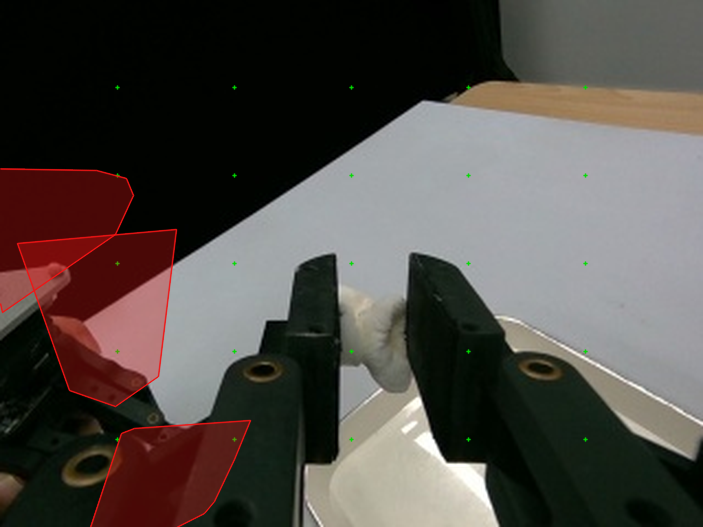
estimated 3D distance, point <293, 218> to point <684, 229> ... 13.3 inches
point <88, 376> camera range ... 8.9 inches
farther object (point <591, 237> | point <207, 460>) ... point <591, 237>
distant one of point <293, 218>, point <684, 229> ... point <293, 218>
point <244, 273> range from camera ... 17.9 inches
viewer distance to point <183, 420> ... 13.1 inches
